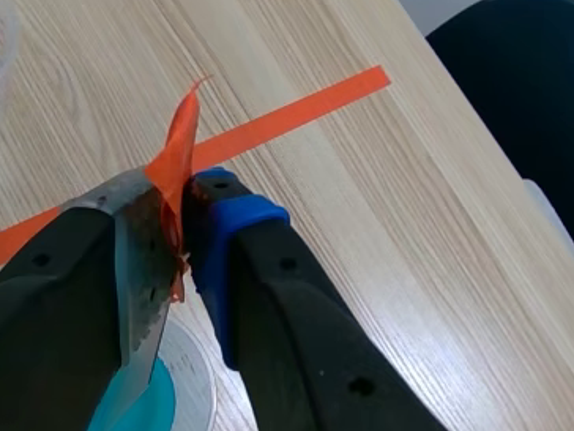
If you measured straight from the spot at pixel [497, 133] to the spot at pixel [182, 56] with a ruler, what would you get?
That's roughly 30.4 centimetres.
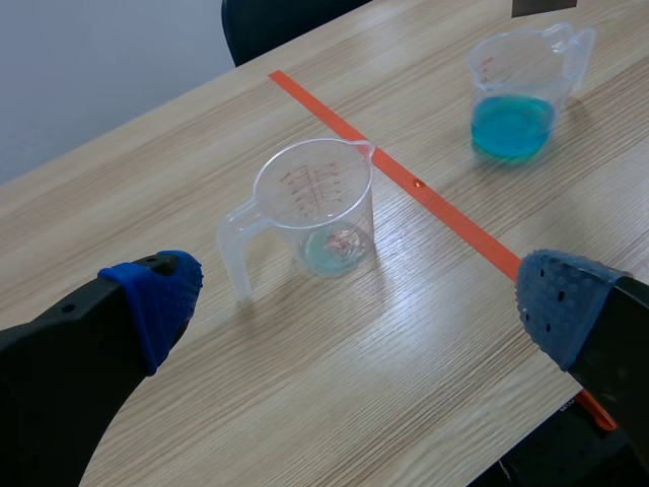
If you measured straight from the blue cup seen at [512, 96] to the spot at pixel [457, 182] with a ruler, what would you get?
That's roughly 8.7 centimetres.
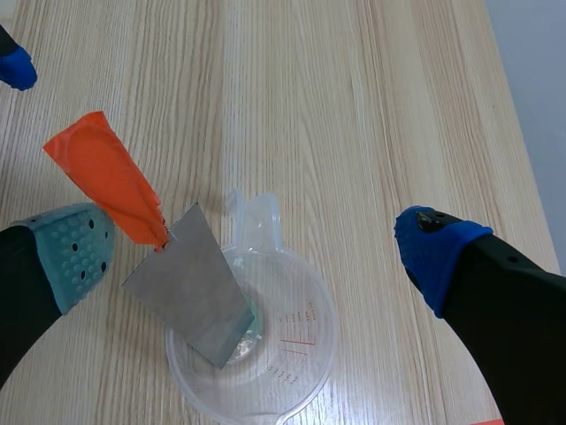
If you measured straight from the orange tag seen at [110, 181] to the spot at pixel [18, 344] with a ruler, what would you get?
That's roughly 4.4 centimetres.
